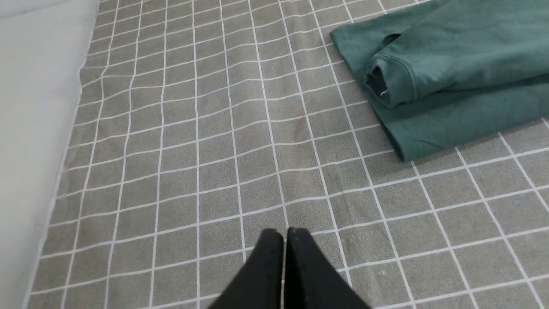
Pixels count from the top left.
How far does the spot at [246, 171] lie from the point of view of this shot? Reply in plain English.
It's roughly 439 millimeters from the lens.
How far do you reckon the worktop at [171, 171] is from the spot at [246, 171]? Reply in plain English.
approx 93 millimeters
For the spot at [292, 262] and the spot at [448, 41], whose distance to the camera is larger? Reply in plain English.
the spot at [448, 41]
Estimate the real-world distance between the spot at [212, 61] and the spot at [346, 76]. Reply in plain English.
My estimate is 200 millimeters.
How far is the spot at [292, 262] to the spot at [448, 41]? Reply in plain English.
Close to 423 millimeters.
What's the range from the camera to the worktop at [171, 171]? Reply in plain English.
About 462 millimeters.
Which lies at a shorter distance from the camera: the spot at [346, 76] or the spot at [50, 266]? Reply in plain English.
That would be the spot at [50, 266].
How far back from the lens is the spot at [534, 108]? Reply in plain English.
Approximately 393 millimeters.
